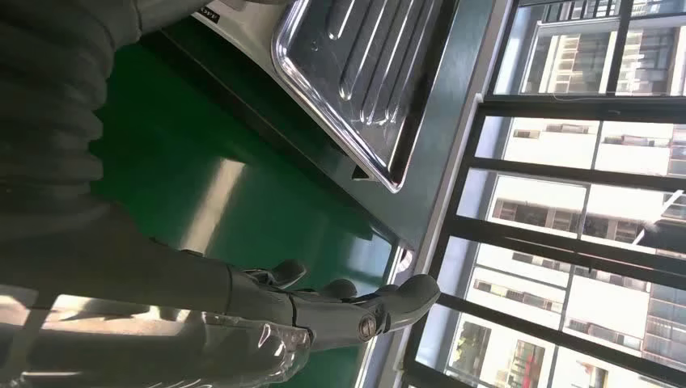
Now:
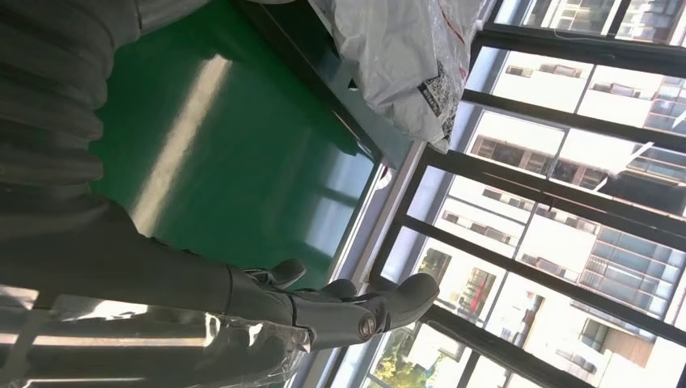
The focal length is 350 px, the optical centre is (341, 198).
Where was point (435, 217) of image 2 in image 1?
[466, 289]
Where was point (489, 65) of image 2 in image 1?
[496, 132]
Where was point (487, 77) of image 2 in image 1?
[495, 143]
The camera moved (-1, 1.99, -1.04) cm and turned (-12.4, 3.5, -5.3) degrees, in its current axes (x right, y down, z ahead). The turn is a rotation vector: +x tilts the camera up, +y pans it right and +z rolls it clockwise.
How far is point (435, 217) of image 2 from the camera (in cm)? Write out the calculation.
Same point in image 1: (466, 289)
Lens distortion: small
Without the rotation = (466, 289) rotated by (12.4, -3.5, 5.3) degrees = (434, 220)
Parallax in y = 220 - 217 = 3 px, too small to triangulate
Estimated depth ~ 238.6 cm
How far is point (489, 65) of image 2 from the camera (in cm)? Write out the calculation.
Same point in image 1: (496, 132)
Lens distortion: small
Without the rotation = (496, 132) rotated by (12.4, -3.5, 5.3) degrees = (489, 67)
Parallax in y = 67 - 65 = 2 px, too small to triangulate
Estimated depth ~ 252.6 cm
